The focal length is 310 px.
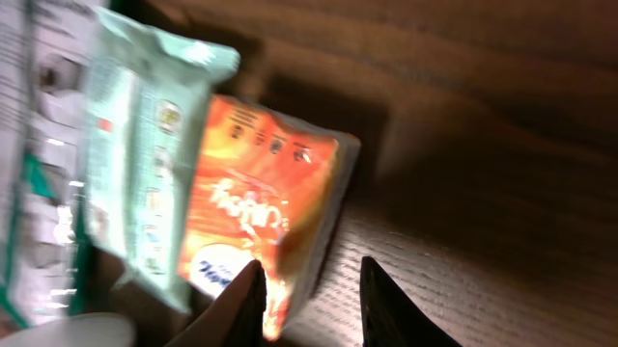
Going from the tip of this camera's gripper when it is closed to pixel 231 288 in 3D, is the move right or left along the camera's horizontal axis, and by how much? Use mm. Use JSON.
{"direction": "left", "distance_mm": 18}

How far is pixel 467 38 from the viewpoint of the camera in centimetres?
9.8

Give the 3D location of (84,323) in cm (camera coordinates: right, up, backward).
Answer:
(-13.0, -8.9, -18.2)

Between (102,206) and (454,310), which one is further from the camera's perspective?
(102,206)

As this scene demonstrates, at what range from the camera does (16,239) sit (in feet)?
0.69

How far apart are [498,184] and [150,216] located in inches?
5.44

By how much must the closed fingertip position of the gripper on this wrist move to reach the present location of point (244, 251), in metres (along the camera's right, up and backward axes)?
(-0.021, 0.008, -0.013)

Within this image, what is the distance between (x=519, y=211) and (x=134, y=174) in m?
0.15

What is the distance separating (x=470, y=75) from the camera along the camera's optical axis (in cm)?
9.8

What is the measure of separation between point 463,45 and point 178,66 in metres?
0.11

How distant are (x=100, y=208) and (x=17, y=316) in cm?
15.3

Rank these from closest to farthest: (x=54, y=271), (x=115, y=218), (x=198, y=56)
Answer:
(x=198, y=56), (x=115, y=218), (x=54, y=271)

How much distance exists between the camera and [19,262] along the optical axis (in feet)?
0.68

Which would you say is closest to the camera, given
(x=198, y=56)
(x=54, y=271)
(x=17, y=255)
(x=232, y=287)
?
(x=232, y=287)

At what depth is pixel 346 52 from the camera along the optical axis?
0.379 ft

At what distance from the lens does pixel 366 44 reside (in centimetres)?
11.2

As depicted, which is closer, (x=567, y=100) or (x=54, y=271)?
(x=567, y=100)

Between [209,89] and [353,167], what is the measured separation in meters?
0.06

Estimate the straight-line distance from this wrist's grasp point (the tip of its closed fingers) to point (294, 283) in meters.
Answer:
0.01

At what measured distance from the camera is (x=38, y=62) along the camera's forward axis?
177 mm

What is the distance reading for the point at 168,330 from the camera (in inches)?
6.85

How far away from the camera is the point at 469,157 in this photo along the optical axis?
10.0cm

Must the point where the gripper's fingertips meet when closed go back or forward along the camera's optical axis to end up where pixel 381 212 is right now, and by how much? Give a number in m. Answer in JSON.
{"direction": "forward", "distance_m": 0.020}

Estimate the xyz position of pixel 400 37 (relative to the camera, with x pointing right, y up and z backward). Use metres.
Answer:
(0.032, 0.046, -0.106)

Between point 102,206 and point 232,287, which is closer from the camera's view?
point 232,287

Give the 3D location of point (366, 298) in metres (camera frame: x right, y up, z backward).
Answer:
(0.016, -0.033, -0.083)

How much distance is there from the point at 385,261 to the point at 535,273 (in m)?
0.05
